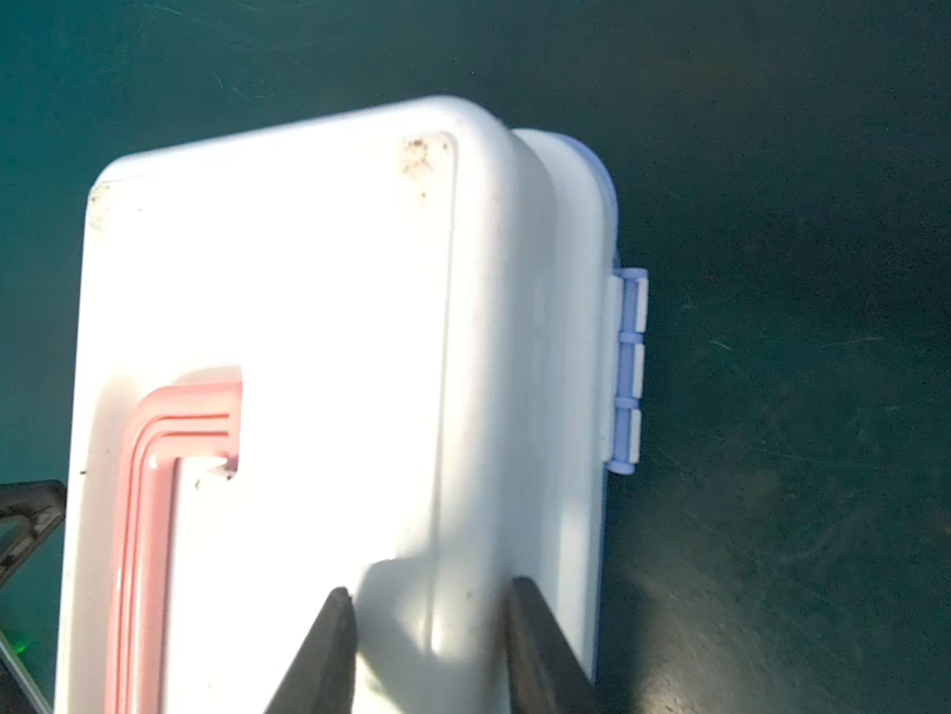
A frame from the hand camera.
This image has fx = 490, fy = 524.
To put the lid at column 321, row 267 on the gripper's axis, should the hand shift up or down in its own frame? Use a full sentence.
In the tool frame, the vertical direction toward the lid at column 321, row 267 is up.
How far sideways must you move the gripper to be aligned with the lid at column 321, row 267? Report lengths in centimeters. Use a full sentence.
For the fingers to line up with the lid at column 321, row 267, the hand should shift 1.8 centimeters to the left.
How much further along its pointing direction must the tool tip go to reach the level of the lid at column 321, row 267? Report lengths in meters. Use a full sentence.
The approach-axis offset between the TCP and the lid at column 321, row 267 is 0.035 meters.
